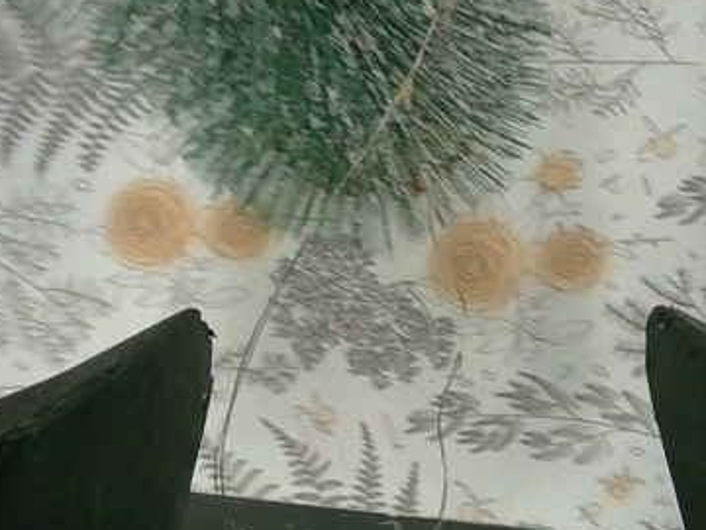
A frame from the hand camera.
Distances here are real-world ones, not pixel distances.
[INFO] straight-line distance the spot at <4, 338> to the spot at <487, 415>: 0.217 m
[INFO] the spot at <487, 415> observed depth: 0.328 m
[INFO] the spot at <371, 295> range from camera: 0.338 m
[INFO] more distant of the spot at <38, 468> / the spot at <477, 428>: the spot at <477, 428>
[INFO] camera depth of the spot at <418, 191>: 0.338 m
[INFO] 3D distance between the spot at <38, 468> and the spot at <371, 295>: 0.251 m
[INFO] the spot at <4, 338> depth value: 0.360 m
[INFO] line length the spot at <681, 201> to the spot at <477, 428>: 0.133 m
